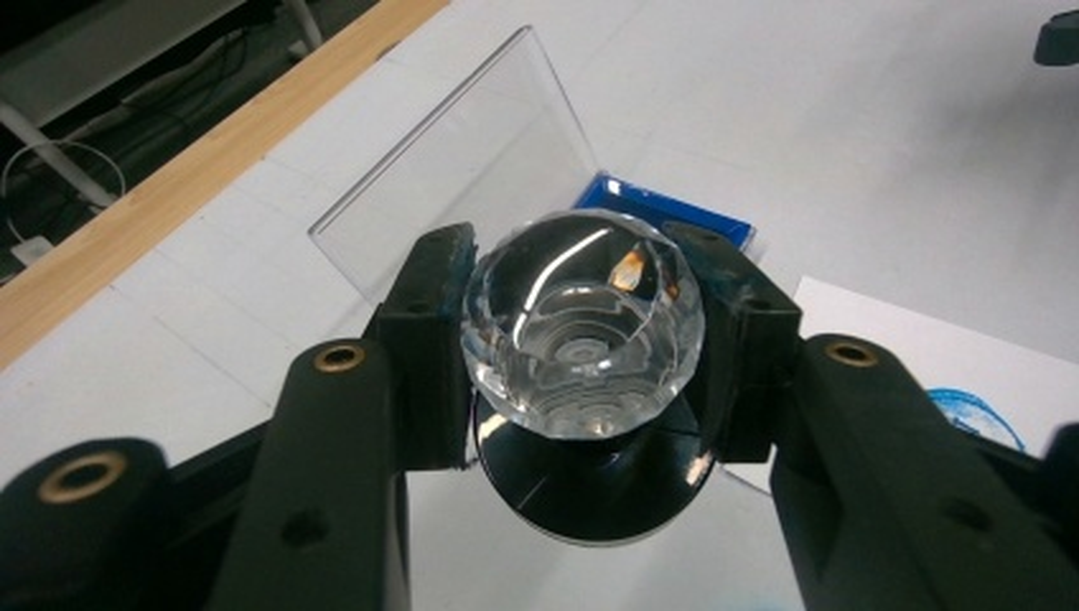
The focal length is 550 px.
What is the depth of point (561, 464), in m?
0.099
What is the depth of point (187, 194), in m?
0.389
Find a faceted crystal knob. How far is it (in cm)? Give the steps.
Pixel: (581, 324)
Endpoints: (582, 212), (582, 439)
Apparent span = 439 − 212 = 227 px
Physical span ≈ 4.1 cm
Depth = focal length × physical span / apparent span = 550 × 4.1 / 227 = 9.9 cm
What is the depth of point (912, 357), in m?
0.229
